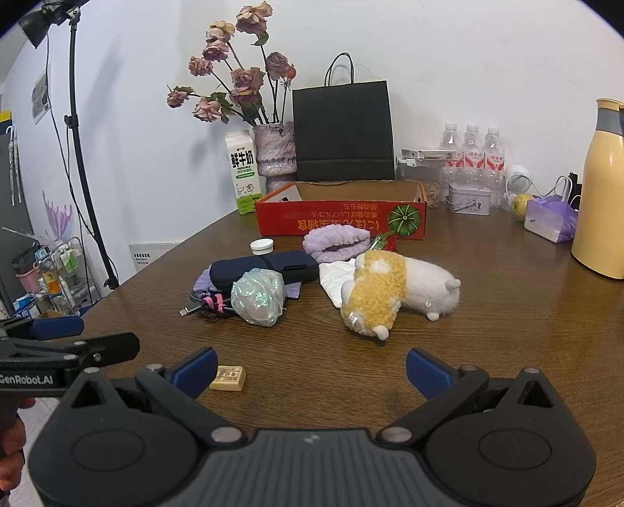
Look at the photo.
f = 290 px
* **estimated depth of point (x=130, y=274):** 132.7 cm
* **direct distance point (x=165, y=355)–point (x=227, y=364):** 8.1 cm
* **point (x=227, y=364) distance from viewpoint:** 26.5 cm
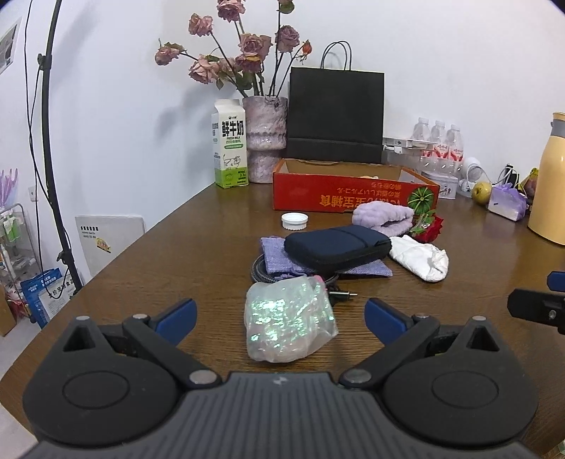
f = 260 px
* **estimated depth of point (x=423, y=58):** 59.9 cm
* **direct distance point (x=334, y=39)–point (x=462, y=111):** 47.6 cm
* **point (x=462, y=111) distance from viewpoint:** 64.6 cm
